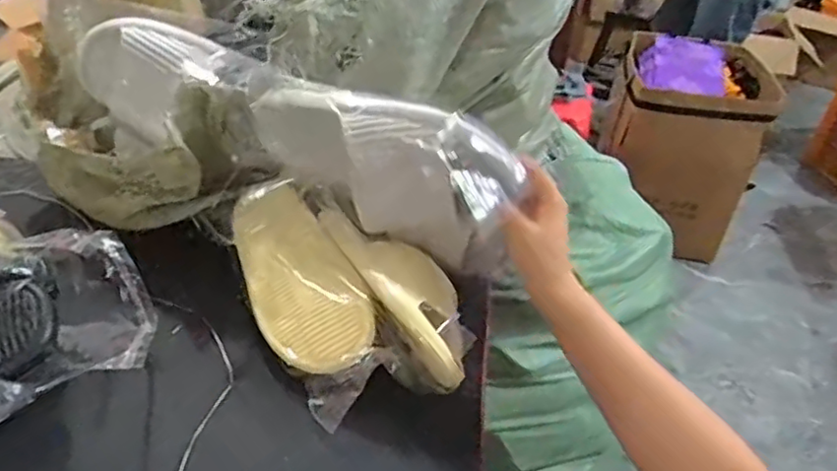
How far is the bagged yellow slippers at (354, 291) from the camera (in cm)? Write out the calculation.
Endpoints: (245, 194), (338, 426)
True size ≈ 24.3 cm
Size in the image = √((338 - 245)² + (426 - 194)²) = 250 px
Focal length ≈ 630 px
Depth = focal length · true size / size in the image = 630 · 24.3 / 250 = 61.2 cm
